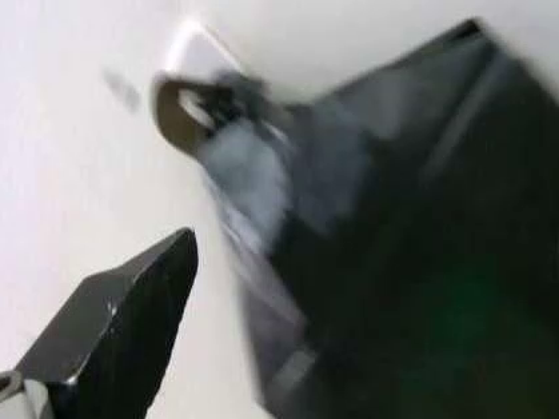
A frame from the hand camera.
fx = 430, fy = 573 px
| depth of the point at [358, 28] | 10.5 inches |
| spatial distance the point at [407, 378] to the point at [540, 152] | 5.7 inches |
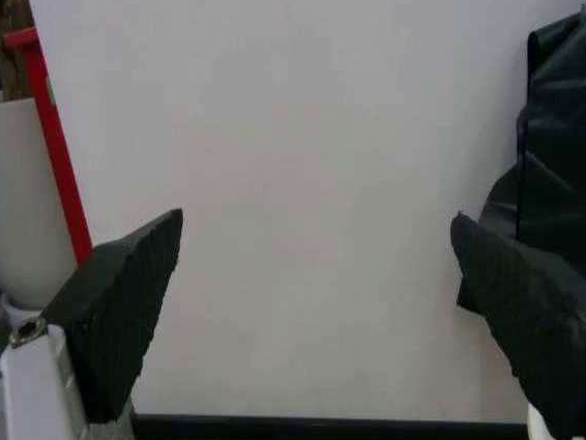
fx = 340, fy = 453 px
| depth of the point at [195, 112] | 17.3 inches |
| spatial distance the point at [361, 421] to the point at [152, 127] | 17.7 inches |
